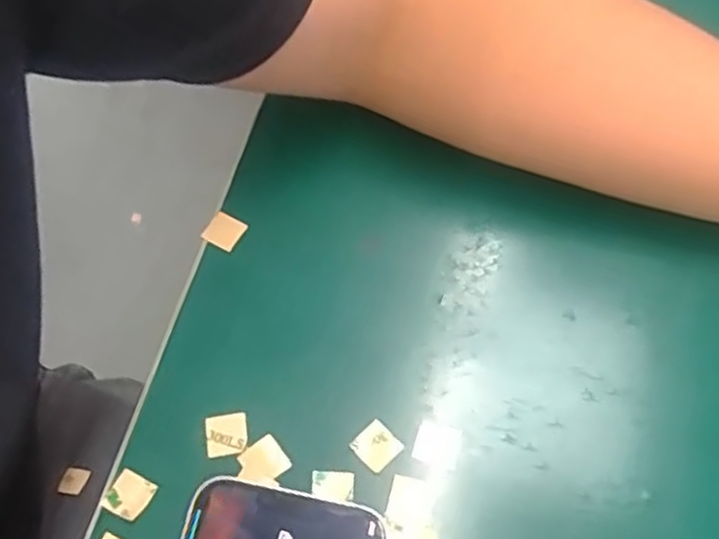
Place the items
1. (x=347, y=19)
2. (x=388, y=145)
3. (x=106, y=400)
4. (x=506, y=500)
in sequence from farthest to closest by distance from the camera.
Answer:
1. (x=106, y=400)
2. (x=388, y=145)
3. (x=347, y=19)
4. (x=506, y=500)

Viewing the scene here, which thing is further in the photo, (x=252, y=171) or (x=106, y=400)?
(x=106, y=400)

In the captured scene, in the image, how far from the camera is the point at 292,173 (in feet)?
1.071

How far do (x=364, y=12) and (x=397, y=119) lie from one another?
52mm

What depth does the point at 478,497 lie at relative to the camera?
0.886ft

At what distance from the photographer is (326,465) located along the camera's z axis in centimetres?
27.3

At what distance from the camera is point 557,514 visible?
0.268 metres

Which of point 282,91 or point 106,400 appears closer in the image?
point 282,91

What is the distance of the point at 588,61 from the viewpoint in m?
0.289

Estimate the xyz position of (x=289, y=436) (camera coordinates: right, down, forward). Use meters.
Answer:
(-0.027, 0.064, 0.279)

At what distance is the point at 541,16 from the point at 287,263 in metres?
0.144

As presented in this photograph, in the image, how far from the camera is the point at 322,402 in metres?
0.285

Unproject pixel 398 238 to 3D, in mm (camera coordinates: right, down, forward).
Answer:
(17, -14, 319)

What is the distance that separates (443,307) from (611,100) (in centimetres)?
10.7

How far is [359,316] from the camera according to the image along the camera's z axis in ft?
0.999

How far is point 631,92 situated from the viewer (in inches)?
11.44

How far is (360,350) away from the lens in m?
0.297

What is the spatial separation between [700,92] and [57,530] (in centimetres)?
38.8

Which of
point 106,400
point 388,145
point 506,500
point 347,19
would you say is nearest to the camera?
point 506,500

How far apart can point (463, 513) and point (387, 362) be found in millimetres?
64

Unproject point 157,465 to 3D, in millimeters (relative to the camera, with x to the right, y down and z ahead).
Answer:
(-76, 73, 273)

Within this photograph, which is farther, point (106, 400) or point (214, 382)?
point (106, 400)
